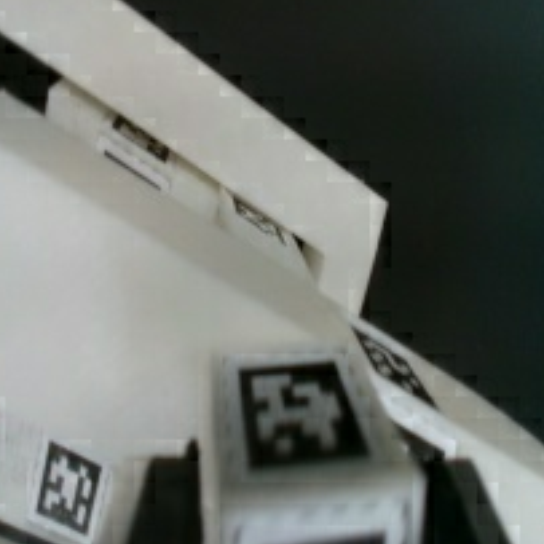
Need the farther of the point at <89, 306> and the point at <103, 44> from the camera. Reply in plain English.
That's the point at <103, 44>.
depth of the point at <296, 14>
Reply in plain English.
Roughly 0.18 m.
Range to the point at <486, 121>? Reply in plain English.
0.21 m.
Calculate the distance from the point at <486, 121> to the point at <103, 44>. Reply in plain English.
That's roughly 0.17 m.
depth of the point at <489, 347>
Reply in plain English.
Approximately 0.23 m.
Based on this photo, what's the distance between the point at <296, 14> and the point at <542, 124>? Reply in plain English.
I get 0.13 m.
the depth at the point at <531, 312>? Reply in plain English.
Roughly 0.23 m.
